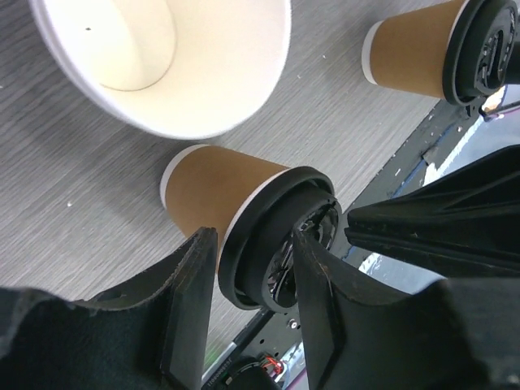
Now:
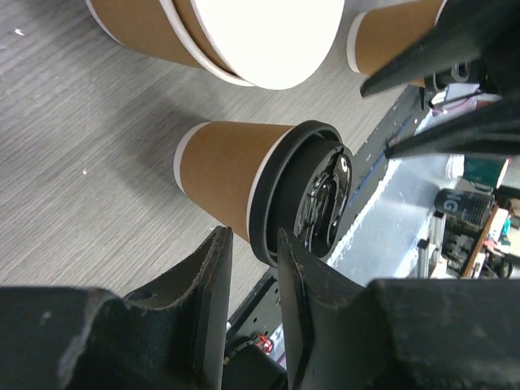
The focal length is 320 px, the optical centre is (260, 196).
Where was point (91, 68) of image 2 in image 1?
[69, 110]
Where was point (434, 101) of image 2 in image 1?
[484, 109]
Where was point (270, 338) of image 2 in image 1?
[281, 360]
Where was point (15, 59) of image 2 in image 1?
out of view
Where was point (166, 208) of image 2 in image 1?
[157, 234]
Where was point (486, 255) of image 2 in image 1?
out of view
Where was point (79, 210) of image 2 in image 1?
[66, 239]
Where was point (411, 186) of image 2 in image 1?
hidden
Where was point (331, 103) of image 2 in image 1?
[344, 119]
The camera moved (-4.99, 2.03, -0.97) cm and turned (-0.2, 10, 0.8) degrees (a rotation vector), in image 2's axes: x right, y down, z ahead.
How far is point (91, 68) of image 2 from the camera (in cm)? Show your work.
Match in image 1: (69, 110)
Lens distortion: small
Corrected for the turn = (69, 110) rotated by (0.2, -10, -0.8) degrees = (-18, 101)
Shift in x = -18 − 91 = -109 px
Pixels from centre = -18 − 260 = -278 px
Depth = (focal length × move right − pixels from centre × move ahead) ÷ shift = (320 × (-4.99) − (-278) × (-0.97)) ÷ (-109) = (-1596.8 − 269.66) ÷ (-109) = -1866.46 ÷ (-109) = 17.1 cm
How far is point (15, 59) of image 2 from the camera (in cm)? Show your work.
Match in image 1: out of view, so can't triangulate
Estimated depth ≈ 14.6 cm
